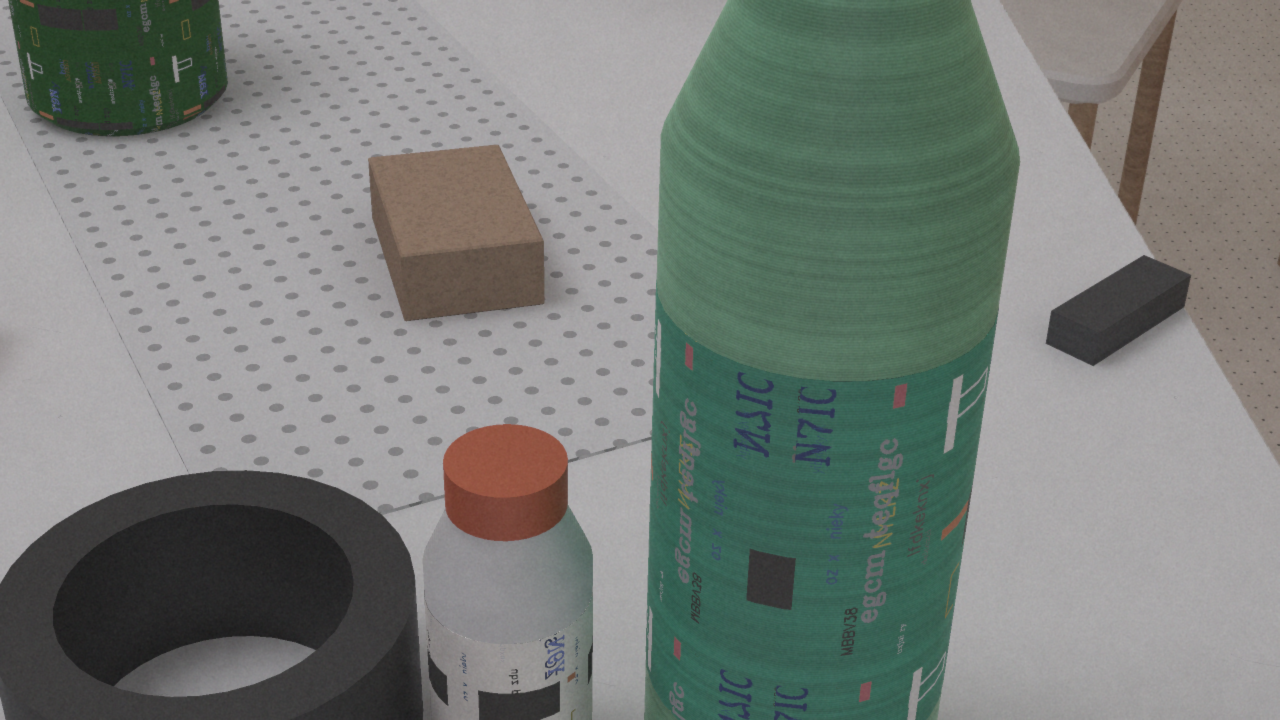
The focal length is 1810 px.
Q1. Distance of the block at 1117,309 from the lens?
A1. The camera's distance to the block at 1117,309 comes out to 662 millimetres.

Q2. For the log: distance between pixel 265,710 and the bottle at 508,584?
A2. Measured in 3D, the distance from pixel 265,710 to the bottle at 508,584 is 65 millimetres.

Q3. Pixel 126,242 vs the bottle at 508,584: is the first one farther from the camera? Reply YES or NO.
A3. YES.

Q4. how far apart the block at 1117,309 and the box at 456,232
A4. The straight-line distance between the block at 1117,309 and the box at 456,232 is 245 millimetres.

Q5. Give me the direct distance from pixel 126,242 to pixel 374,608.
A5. Measured point to point, pixel 126,242 and pixel 374,608 are 306 millimetres apart.

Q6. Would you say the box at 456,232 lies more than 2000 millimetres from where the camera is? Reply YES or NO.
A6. NO.

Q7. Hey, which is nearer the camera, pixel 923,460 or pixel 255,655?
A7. Between pixel 255,655 and pixel 923,460, the nearer to the camera turns out to be pixel 923,460.

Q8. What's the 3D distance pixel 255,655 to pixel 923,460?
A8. The estimated distance from pixel 923,460 to pixel 255,655 is 223 millimetres.

